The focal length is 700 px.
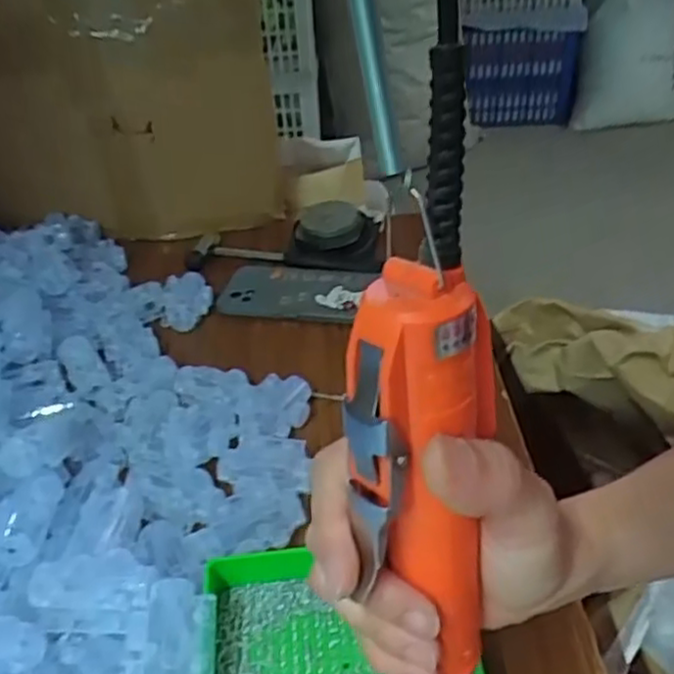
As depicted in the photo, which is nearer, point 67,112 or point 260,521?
point 260,521

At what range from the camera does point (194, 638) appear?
1.239 feet

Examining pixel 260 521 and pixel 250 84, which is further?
pixel 250 84

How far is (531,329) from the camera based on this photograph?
76.9 centimetres

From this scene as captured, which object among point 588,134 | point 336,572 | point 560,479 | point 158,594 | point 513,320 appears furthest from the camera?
point 588,134

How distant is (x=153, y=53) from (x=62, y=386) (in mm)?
348

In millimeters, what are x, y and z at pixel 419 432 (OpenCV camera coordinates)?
(25, 28, 208)

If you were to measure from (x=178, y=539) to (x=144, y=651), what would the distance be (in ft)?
0.302

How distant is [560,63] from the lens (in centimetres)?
219.0

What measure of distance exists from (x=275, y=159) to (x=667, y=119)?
185.1 centimetres

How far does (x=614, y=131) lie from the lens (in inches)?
90.46

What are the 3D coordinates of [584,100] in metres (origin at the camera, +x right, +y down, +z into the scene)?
(0.794, -0.760, 2.254)

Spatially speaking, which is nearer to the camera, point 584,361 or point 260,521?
point 260,521

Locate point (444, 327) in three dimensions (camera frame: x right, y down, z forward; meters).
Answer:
(0.030, -0.003, 0.193)

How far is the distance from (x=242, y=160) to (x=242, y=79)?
0.182 meters

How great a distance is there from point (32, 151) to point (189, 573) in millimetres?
536

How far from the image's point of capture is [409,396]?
20.1 centimetres

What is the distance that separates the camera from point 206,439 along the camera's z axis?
50.9 cm

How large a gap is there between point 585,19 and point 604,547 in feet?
7.113

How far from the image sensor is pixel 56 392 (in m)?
0.583

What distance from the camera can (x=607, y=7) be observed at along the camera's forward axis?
2.087m

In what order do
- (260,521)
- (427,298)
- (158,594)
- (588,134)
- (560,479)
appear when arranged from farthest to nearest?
(588,134) > (560,479) > (260,521) > (158,594) > (427,298)

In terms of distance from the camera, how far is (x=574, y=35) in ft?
6.987
